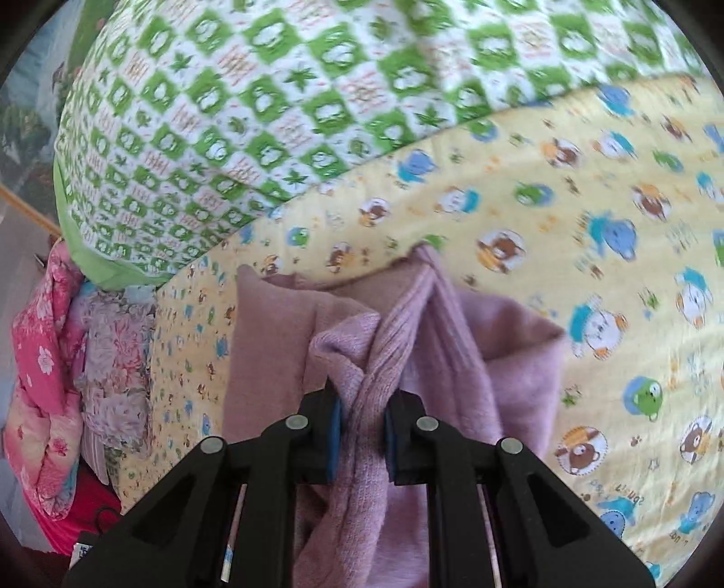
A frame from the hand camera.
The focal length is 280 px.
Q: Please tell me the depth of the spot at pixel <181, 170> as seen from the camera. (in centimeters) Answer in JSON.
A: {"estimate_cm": 25.2}
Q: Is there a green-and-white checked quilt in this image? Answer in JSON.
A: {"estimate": true}
